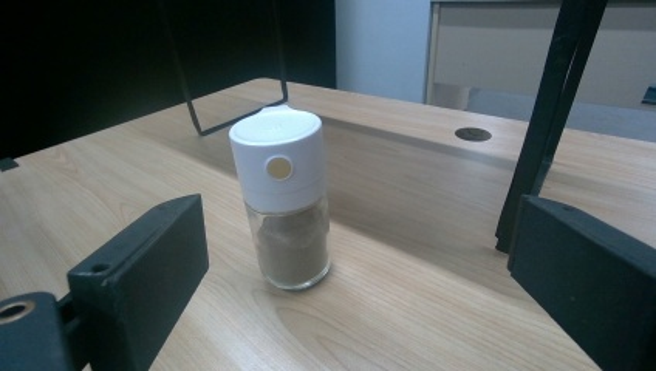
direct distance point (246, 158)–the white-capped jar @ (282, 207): 4.9 cm
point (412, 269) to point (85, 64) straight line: 94.2 cm
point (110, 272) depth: 5.8 cm
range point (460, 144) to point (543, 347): 38.0 cm
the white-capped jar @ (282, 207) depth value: 26.9 cm
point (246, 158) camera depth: 25.0 cm
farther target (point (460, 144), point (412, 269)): point (460, 144)
